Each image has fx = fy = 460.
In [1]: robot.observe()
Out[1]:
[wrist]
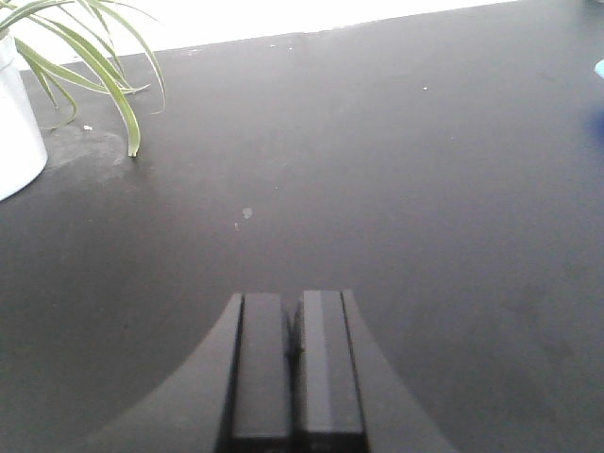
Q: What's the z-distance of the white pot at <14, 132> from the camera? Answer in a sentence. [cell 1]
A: The camera is 46.4 cm from the white pot at <14, 132>.
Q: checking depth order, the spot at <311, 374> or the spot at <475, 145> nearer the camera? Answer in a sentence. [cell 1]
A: The nearer one is the spot at <311, 374>.
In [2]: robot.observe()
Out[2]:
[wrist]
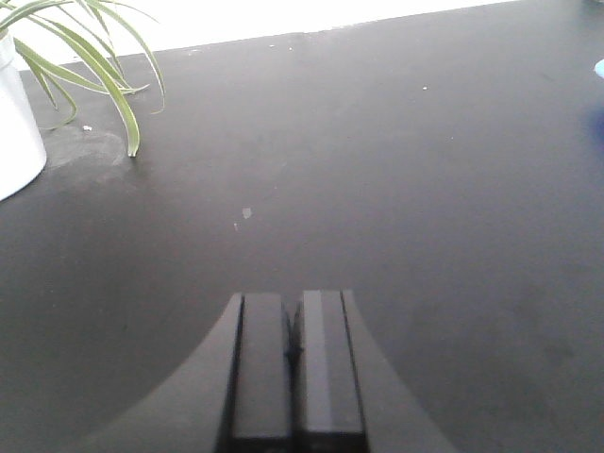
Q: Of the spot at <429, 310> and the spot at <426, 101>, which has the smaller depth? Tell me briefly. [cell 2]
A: The spot at <429, 310>, by the look of it.
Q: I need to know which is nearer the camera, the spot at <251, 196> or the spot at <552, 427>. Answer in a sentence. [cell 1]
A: The spot at <552, 427> sits closer.
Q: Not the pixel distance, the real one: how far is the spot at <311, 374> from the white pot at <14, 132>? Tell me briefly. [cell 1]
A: About 48.1 cm.
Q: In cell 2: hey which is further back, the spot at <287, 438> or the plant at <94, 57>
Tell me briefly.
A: The plant at <94, 57>, by depth.
